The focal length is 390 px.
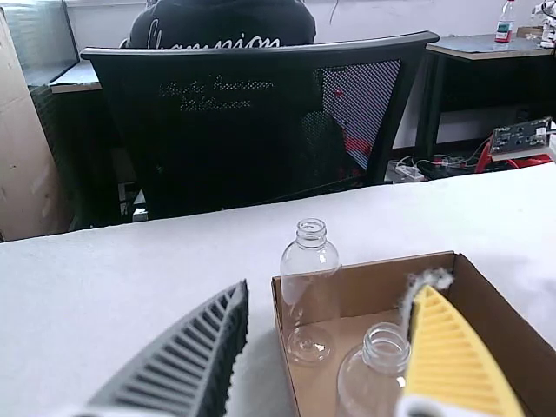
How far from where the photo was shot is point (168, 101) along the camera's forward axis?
603mm

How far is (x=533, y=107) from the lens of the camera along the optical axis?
204.7cm
